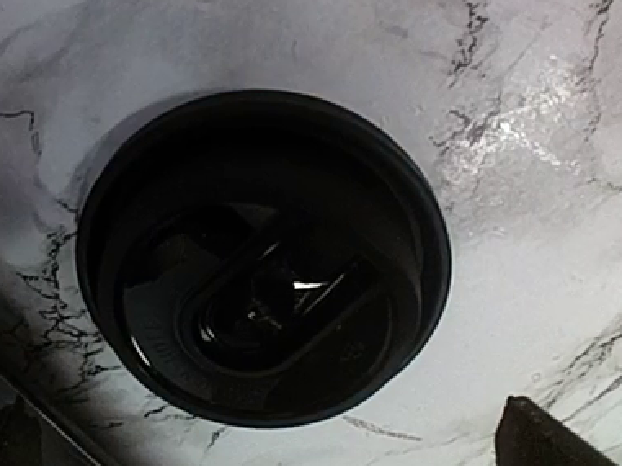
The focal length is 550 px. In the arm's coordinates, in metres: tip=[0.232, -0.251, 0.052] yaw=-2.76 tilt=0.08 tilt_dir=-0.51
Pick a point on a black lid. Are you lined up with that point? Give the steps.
Black lid: at (263, 255)
Where the gripper would land: (272, 350)
Gap right in the picture ≈ -0.001 m
Gap up in the picture ≈ 0.024 m
Picture right, in the arm's axes = (cos(yaw), sin(yaw)) = (cos(-2.76), sin(-2.76)) = (-0.928, -0.372)
Picture up, in the arm's axes = (-sin(yaw), cos(yaw)) = (0.372, -0.928)
Move = gap right × picture right + gap up × picture up = -0.001 × (-0.928, -0.372) + 0.024 × (0.372, -0.928) = (0.010, -0.022) m
Goal = tip + move = (0.232, -0.251) + (0.010, -0.022) = (0.242, -0.273) m
Length of the move = √(0.010² + (-0.022)²) = 0.024 m
Lined up (within 0.02 m)? 0.024 ≥ 0.02, so no
